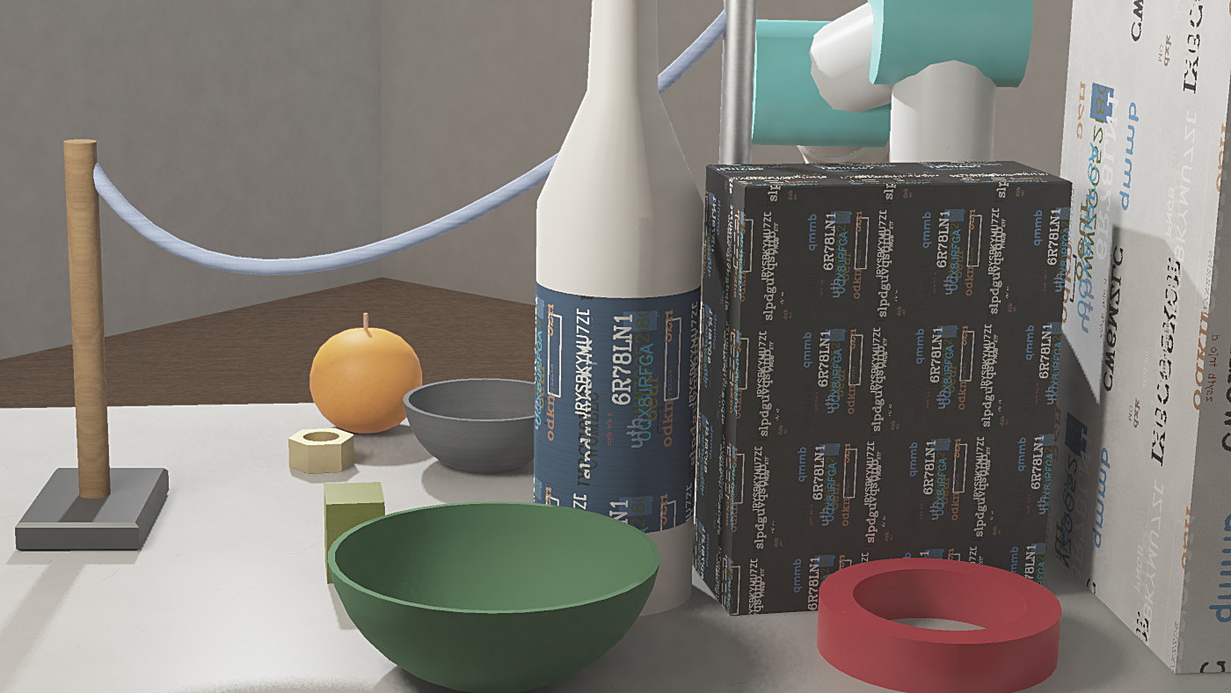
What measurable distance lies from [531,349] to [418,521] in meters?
3.870

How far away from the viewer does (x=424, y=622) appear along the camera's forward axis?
783mm

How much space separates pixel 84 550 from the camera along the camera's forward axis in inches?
38.79

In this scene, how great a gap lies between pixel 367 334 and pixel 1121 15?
48.9cm

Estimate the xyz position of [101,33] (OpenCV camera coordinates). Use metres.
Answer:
(-1.202, -0.731, 4.652)

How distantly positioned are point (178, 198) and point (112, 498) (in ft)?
13.151

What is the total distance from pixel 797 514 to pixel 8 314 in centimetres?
394.1

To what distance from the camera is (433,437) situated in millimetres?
1106

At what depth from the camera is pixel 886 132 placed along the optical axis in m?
1.278

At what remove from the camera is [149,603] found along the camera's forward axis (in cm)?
91.8

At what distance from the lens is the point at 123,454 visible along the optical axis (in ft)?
3.766

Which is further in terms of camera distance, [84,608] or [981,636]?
[84,608]

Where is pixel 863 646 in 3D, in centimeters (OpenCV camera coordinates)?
(10.5, 12.7, 84.4)

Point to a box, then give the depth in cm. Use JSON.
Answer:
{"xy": [875, 371], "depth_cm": 90.5}

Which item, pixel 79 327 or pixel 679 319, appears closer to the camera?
pixel 679 319

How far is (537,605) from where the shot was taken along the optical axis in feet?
2.935

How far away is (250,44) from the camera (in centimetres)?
503.1
